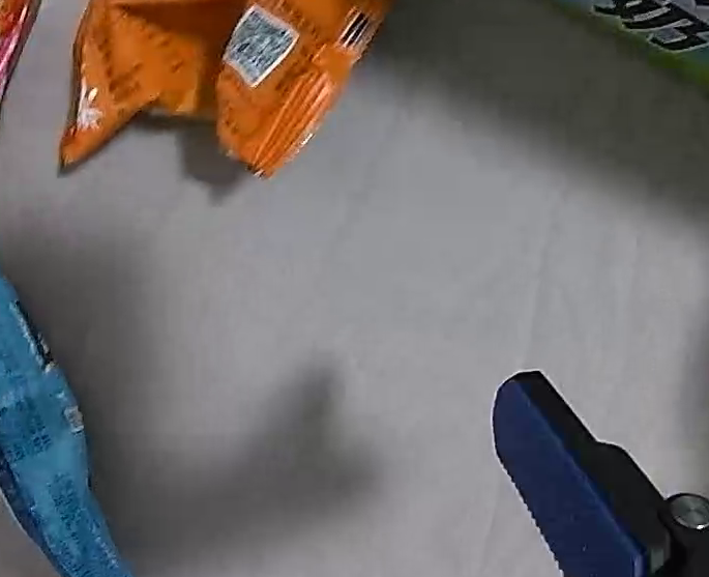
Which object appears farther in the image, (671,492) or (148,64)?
(671,492)

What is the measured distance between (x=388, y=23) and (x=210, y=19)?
0.059m

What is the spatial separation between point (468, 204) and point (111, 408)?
0.133m

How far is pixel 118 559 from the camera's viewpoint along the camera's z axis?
0.194 meters

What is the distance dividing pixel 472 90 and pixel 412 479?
0.423 feet

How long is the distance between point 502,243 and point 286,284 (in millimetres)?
71

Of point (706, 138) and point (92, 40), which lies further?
point (706, 138)

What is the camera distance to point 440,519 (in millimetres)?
211

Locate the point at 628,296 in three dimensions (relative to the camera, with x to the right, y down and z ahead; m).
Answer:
(0.098, 0.006, 0.212)

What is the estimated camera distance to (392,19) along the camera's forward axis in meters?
0.193

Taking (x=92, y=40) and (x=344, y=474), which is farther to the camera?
(x=344, y=474)

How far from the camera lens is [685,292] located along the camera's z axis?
0.705ft

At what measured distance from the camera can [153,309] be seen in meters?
0.193

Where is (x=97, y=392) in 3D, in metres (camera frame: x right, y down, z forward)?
(-0.082, 0.036, 0.194)

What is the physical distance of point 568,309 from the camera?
209mm

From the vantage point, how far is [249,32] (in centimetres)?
16.1

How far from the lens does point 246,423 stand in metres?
0.200

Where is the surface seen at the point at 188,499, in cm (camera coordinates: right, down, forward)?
(-5.3, 7.2, 20.1)

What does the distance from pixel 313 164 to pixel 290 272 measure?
3.5 cm

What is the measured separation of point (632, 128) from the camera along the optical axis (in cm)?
20.6

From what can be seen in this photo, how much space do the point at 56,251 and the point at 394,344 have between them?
11.3 centimetres
